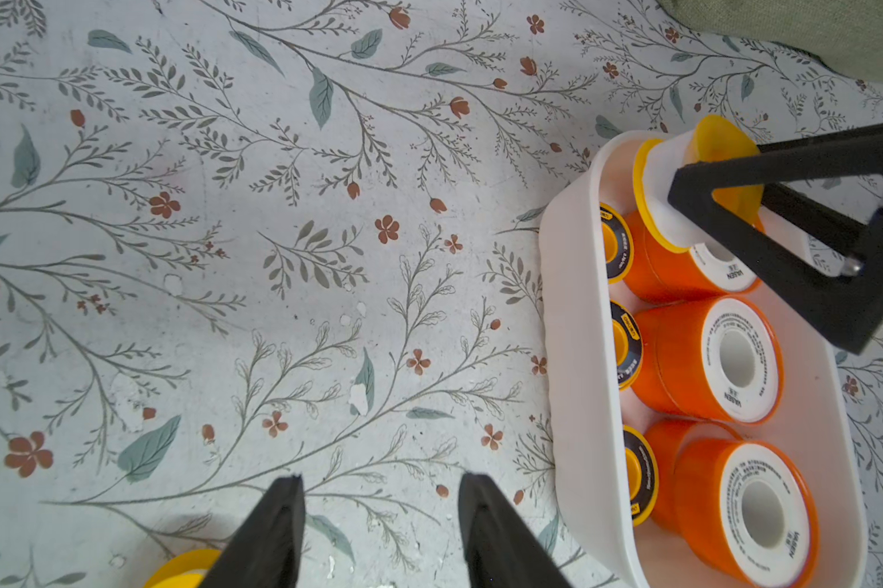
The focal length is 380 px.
### Along the gripper's pointing axis, does a displacement of 5.3 centimetres bring the fingertips beyond the plane level with the white box at [574, 367]? Write 1 for yes and 0 for no.
0

### Horizontal direction for moving the orange rolls to the white box at [574, 367]? (left/right)
left

